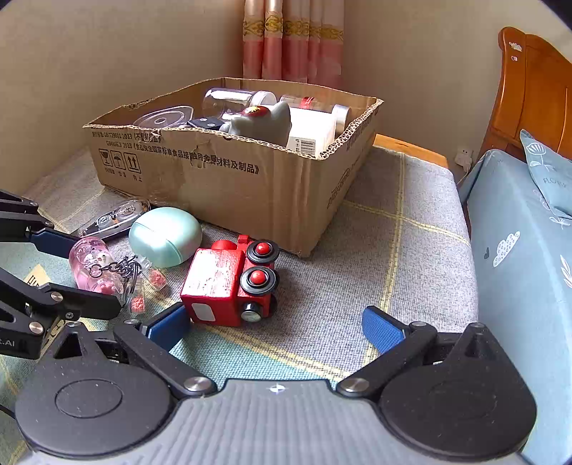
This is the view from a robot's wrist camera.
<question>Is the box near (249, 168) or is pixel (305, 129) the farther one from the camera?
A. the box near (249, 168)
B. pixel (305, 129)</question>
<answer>B</answer>
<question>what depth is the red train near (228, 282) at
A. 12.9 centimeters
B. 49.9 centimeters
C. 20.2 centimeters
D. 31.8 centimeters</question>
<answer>A</answer>
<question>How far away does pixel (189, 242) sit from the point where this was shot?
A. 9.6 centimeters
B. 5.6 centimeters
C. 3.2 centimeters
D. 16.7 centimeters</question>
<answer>D</answer>
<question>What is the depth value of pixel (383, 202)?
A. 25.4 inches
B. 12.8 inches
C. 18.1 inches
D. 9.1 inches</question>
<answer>D</answer>
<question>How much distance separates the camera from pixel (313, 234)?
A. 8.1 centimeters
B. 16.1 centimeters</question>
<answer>B</answer>
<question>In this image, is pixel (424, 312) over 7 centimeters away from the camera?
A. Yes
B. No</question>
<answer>A</answer>
